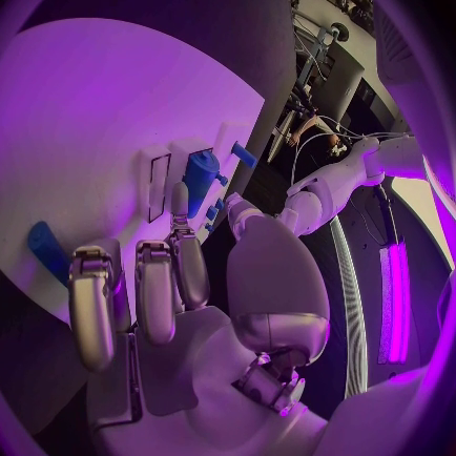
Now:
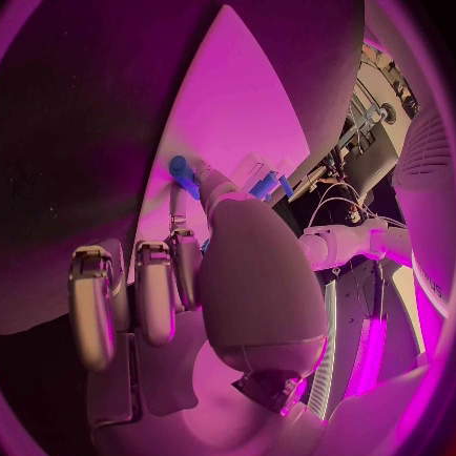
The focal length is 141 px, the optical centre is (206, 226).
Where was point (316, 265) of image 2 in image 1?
[313, 225]
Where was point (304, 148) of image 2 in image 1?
[251, 96]
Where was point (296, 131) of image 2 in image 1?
[219, 75]
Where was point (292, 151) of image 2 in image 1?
[232, 107]
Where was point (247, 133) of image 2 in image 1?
[99, 136]
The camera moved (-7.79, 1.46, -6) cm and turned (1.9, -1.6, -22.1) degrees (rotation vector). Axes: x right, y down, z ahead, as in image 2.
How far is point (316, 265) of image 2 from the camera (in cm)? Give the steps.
Match in image 1: (313, 225)
Lens distortion: too large to triangulate
Depth ≈ 32.0 cm
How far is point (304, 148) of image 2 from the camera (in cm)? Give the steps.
Match in image 1: (251, 96)
Lens distortion: too large to triangulate
Depth ≈ 24.3 cm
